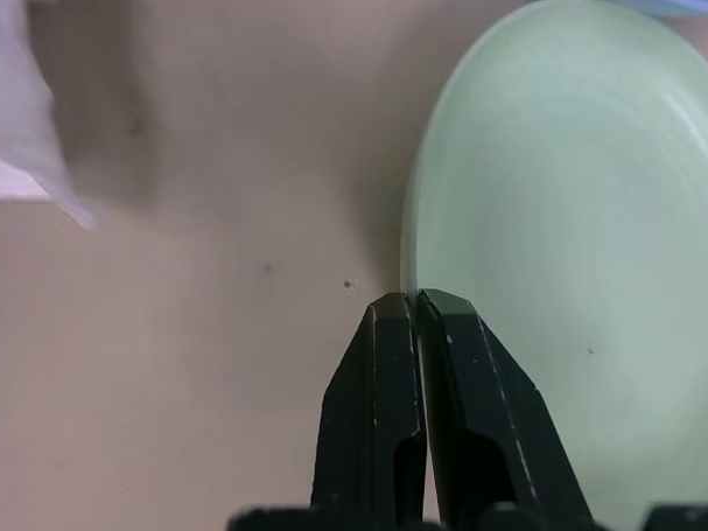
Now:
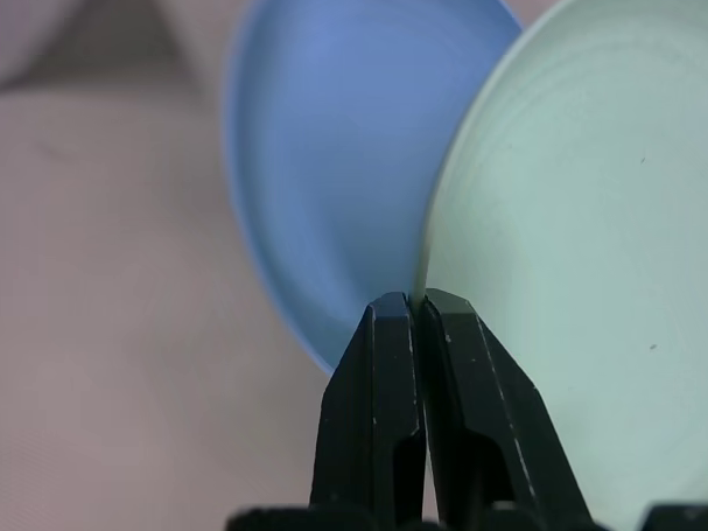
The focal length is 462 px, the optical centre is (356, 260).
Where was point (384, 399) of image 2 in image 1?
on the gripper
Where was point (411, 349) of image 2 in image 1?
on the gripper
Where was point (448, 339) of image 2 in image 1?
on the gripper
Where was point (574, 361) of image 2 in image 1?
out of view
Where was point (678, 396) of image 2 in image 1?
out of view
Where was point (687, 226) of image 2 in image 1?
out of view
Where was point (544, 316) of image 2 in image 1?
out of view
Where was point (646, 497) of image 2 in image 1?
out of view
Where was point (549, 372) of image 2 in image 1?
out of view
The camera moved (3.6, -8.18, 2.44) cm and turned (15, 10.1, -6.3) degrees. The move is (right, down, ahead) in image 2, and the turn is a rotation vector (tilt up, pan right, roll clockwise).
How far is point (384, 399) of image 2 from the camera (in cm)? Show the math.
Same point in image 1: it moves with the camera, so can't triangulate
Estimated depth: about 6.6 cm
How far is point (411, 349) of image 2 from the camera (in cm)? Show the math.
Same point in image 1: it moves with the camera, so can't triangulate
Estimated depth: about 7.4 cm
